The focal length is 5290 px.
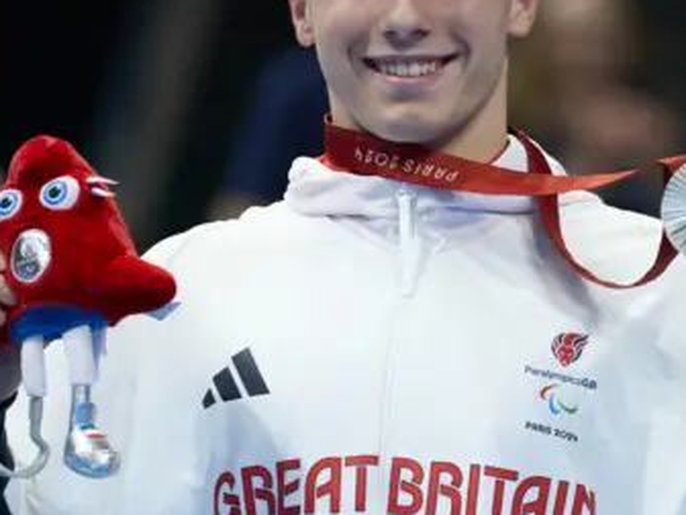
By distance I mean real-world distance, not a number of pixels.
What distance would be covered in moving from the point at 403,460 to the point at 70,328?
0.47 meters

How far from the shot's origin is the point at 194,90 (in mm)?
18273

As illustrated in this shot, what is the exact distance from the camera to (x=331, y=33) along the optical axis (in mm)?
6741

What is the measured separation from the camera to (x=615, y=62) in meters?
13.1

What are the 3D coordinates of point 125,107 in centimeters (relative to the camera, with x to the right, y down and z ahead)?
(-76, -52, 1840)

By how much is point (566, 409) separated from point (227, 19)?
11.8 metres

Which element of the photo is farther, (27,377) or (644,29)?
(644,29)

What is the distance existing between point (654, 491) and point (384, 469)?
0.37 metres

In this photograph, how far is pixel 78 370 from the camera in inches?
254

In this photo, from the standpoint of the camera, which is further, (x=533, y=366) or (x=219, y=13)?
(x=219, y=13)

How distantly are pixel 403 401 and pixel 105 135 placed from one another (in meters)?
11.9

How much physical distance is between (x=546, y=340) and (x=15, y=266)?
2.63ft

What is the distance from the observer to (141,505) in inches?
264

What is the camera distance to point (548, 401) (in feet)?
22.1

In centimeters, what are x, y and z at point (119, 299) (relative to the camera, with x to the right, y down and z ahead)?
(-27, 5, 640)

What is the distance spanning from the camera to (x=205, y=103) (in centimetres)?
1829

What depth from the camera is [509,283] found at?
272 inches

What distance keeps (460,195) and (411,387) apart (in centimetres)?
38

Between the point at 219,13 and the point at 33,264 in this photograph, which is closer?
the point at 33,264

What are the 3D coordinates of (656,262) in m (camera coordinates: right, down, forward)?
(0.40, 0.01, 6.76)

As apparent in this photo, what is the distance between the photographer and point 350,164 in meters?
6.94
